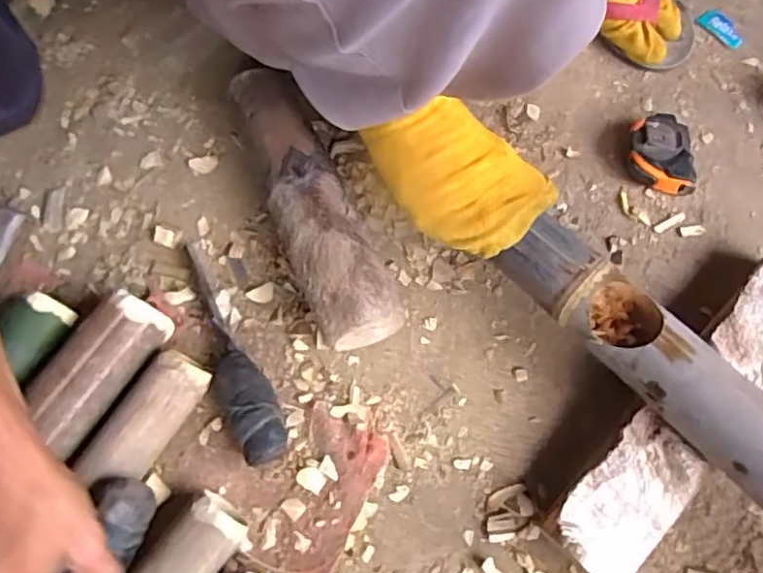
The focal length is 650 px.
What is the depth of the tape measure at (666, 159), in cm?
60.7
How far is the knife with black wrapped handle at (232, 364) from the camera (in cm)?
53.2
